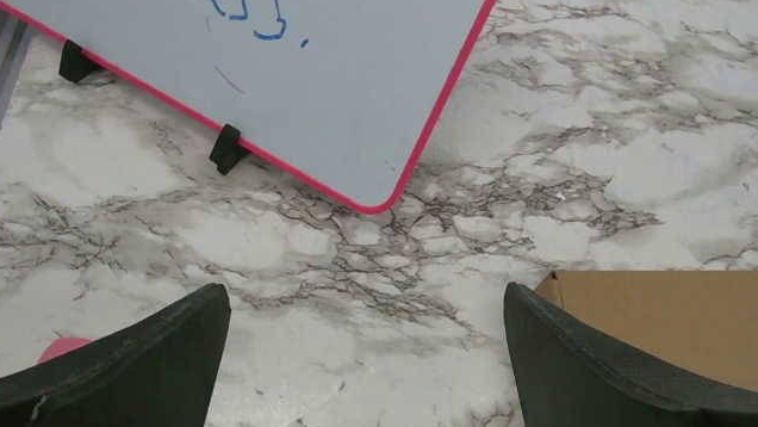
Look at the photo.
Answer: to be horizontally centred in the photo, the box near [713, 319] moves left.
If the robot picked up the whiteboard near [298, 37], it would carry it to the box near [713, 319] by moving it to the right in the frame.
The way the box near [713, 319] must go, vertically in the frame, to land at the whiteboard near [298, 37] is up.
